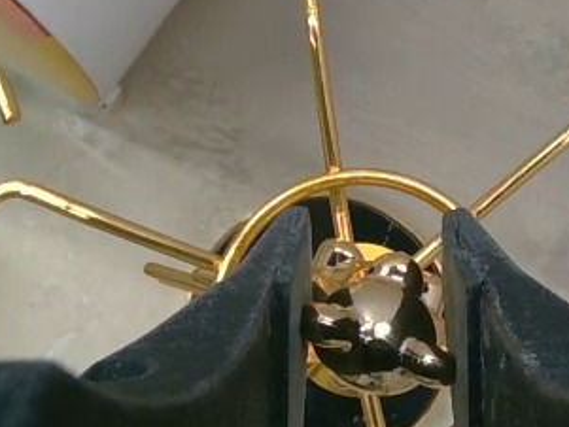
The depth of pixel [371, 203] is 18.1 in.
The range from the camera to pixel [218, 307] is 3.8 in.
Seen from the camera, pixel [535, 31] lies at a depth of 19.0 in.
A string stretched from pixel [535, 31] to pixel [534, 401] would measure 18.4 in.
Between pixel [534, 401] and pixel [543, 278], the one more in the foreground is pixel [534, 401].
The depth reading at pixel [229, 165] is 18.6 in.
